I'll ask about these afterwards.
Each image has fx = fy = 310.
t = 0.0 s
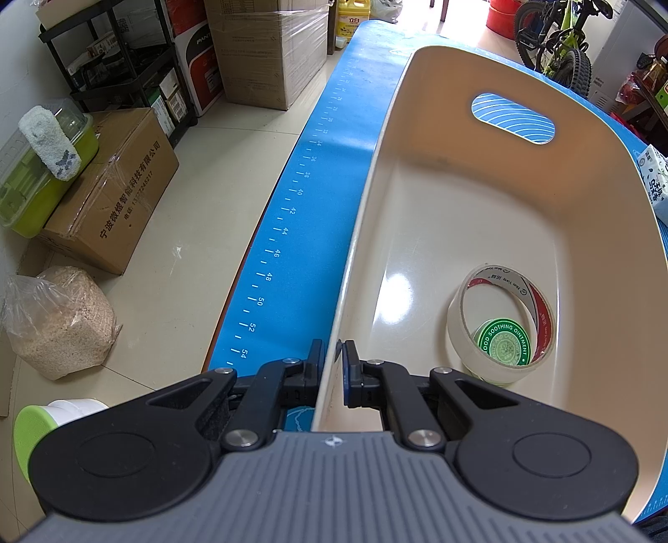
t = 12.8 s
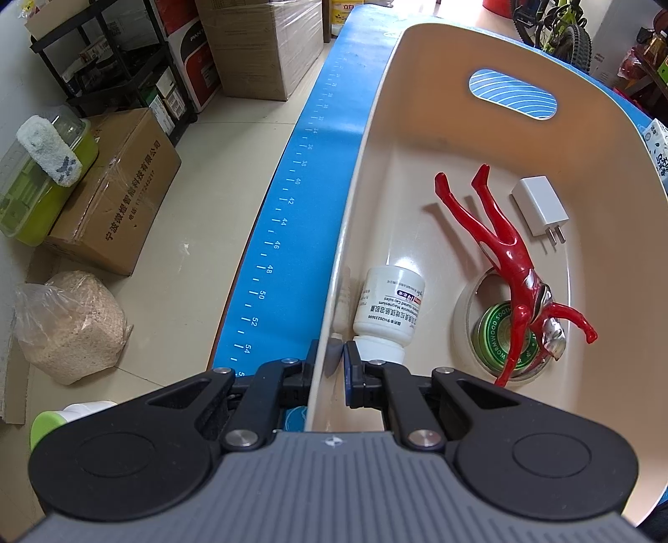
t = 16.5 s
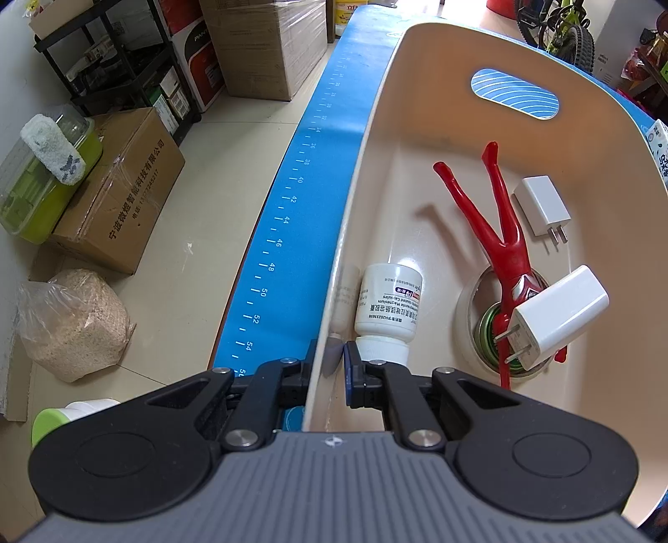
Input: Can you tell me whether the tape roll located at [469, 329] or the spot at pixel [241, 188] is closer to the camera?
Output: the tape roll located at [469, 329]
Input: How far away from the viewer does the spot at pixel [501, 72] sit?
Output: 18.2 centimetres
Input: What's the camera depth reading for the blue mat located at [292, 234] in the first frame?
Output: 24.3 centimetres
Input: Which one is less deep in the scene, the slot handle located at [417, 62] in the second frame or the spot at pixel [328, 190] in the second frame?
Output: the slot handle located at [417, 62] in the second frame
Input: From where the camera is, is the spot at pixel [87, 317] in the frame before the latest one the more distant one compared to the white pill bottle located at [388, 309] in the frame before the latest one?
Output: yes
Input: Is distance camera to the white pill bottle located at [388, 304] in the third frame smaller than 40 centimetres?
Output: yes
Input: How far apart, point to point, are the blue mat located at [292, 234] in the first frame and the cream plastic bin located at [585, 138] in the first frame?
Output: 26.9 centimetres
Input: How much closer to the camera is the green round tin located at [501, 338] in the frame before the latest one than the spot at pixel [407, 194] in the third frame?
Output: 6.0 centimetres
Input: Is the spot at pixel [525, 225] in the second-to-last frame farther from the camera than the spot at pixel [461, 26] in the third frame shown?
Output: yes
